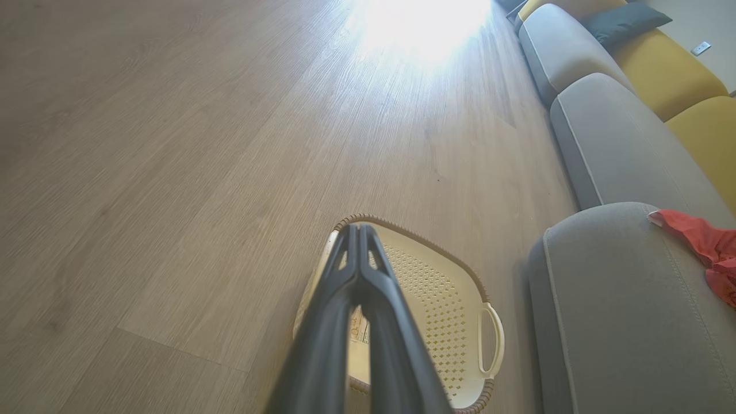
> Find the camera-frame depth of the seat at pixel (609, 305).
Roughly 51 cm.
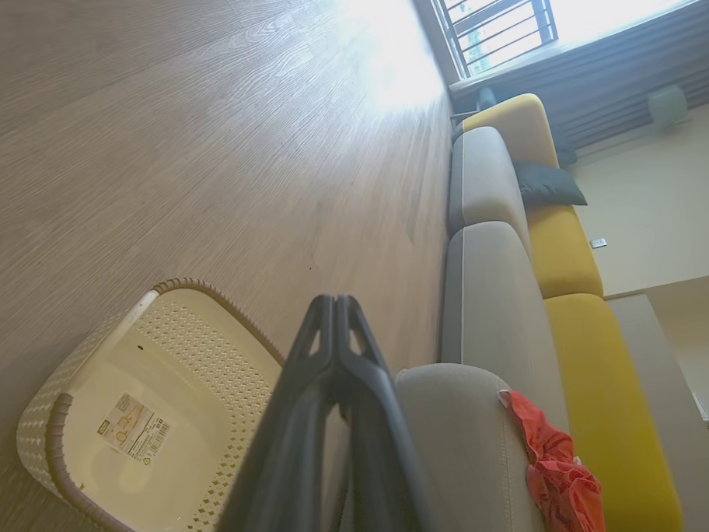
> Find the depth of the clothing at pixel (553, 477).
Roughly 62 cm.
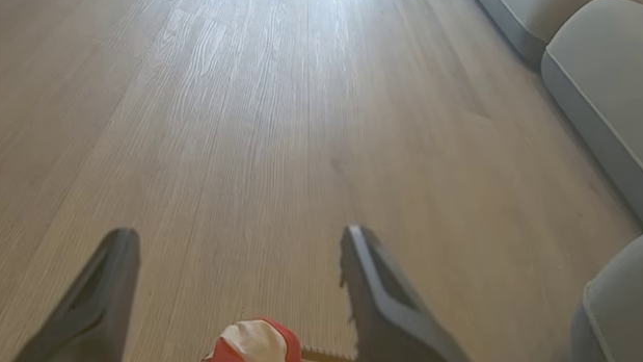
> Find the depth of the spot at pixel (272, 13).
Roughly 146 cm.
